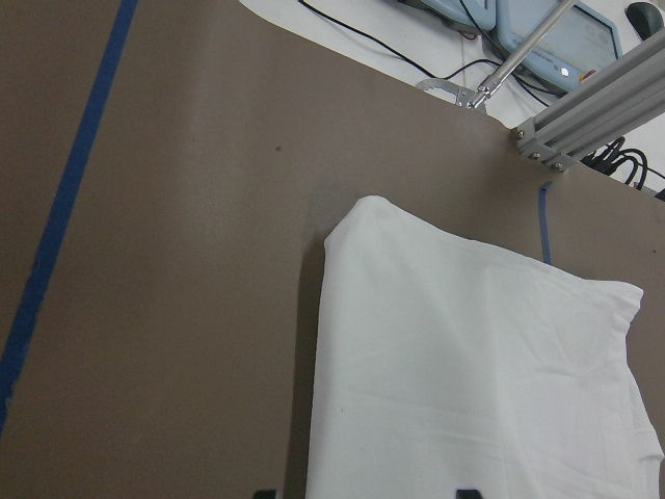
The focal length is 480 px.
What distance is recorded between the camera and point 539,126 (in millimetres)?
473

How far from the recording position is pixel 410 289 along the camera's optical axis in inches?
14.59

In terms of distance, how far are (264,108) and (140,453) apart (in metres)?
0.25

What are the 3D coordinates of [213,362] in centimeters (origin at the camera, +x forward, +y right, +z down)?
(28.4, -7.0, 6.5)

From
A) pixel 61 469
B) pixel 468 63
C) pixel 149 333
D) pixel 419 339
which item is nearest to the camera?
pixel 61 469

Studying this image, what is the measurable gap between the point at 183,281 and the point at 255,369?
0.07 meters

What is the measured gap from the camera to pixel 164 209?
301mm

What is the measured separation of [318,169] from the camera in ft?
1.21

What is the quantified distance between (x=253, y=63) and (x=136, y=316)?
0.698 ft

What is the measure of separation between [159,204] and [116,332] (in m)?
0.08

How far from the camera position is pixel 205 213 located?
1.028ft

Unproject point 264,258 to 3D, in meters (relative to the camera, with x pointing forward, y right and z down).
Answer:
(0.323, -0.046, 0.004)

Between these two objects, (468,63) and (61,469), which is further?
(468,63)

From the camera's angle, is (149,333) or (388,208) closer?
(149,333)

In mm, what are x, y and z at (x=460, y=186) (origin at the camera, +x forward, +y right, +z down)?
(438, 116, -60)

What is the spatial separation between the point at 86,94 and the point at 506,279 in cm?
35.1

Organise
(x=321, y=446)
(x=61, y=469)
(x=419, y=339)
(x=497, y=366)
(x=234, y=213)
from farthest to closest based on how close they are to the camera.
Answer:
(x=497, y=366)
(x=419, y=339)
(x=234, y=213)
(x=321, y=446)
(x=61, y=469)

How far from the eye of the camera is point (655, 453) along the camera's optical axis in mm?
438

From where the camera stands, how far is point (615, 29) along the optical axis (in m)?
0.88

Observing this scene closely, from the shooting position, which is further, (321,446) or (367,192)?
(367,192)

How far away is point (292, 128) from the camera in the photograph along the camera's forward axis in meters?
0.37

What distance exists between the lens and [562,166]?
0.50m

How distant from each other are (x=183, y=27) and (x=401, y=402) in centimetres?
31.1
